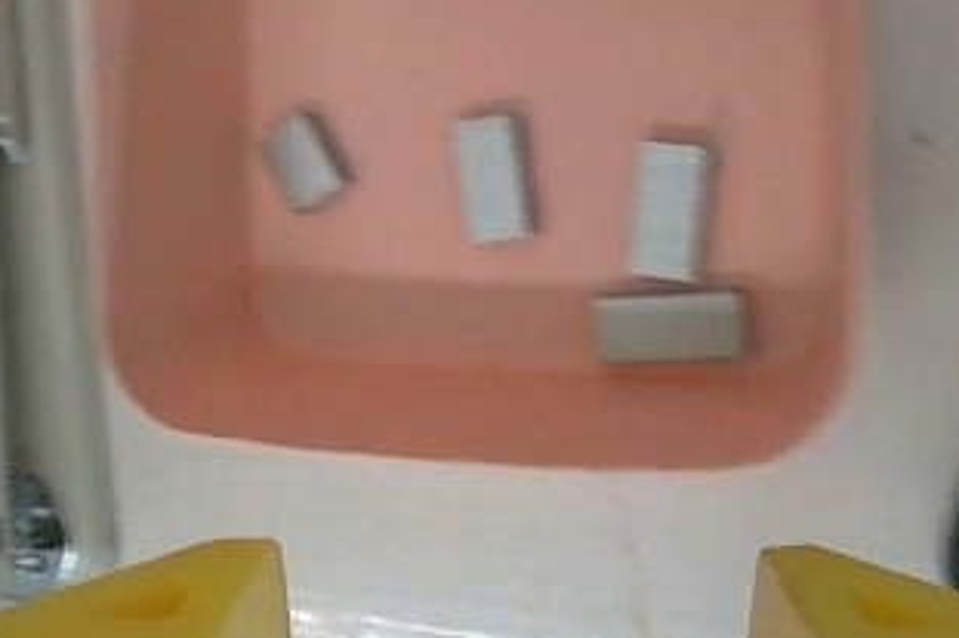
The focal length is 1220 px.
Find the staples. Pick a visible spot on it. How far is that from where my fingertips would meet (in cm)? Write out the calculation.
Where the fingertips would meet: at (520, 599), depth ≈ 9.4 cm
Staples: at (494, 177), depth ≈ 22.9 cm
Forward = object depth - fingertip depth = 22.9 - 9.4 = 13.5 cm
Right of the fingertips ≈ -0.3 cm
Down from the fingertips ≈ -3.2 cm
Straight-line distance = sqrt(forward^2 + right^2 + down^2) = sqrt(13.5^2 + (-0.3)^2 + (-3.2)^2) = 13.9 cm
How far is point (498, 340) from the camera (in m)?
0.235
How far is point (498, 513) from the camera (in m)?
0.238
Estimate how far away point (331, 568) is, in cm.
25.0
